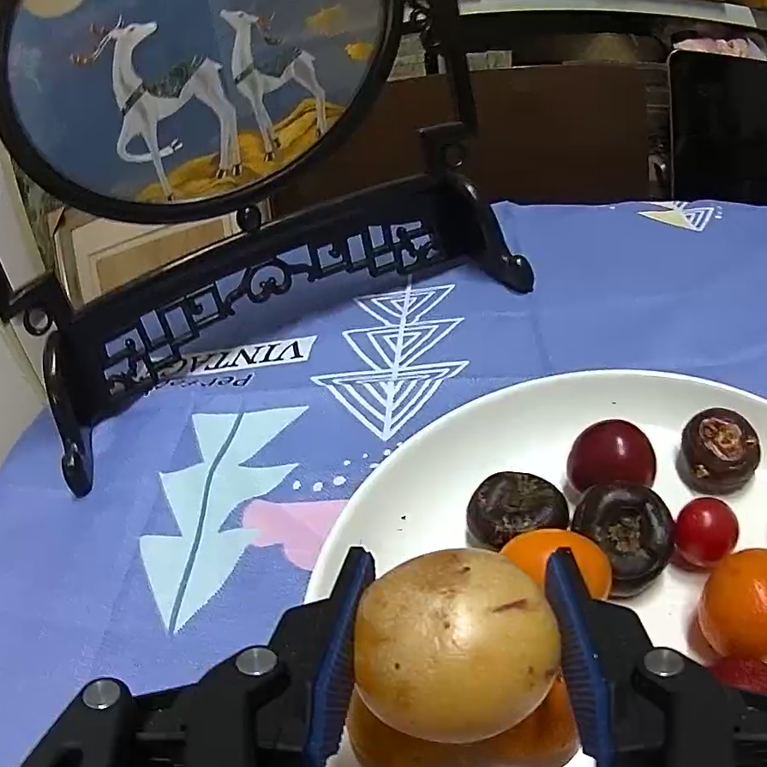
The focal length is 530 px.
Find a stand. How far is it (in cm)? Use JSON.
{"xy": [192, 41], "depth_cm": 24.9}
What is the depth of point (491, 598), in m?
0.094
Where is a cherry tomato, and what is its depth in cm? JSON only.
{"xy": [706, 531], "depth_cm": 18.8}
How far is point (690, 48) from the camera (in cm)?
84.6
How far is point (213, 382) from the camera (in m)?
0.369
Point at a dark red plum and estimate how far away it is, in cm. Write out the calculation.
Location: (612, 454)
Opposite edges: (567, 458), (653, 450)
Size in the image = √((653 - 567)² + (458 - 450)²) = 86 px
Actual size ≈ 3.7 cm
Depth = focal length · actual size / size in the image = 530 · 3.7 / 86 = 22.8 cm
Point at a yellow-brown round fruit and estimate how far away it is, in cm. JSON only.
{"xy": [458, 645], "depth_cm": 8.7}
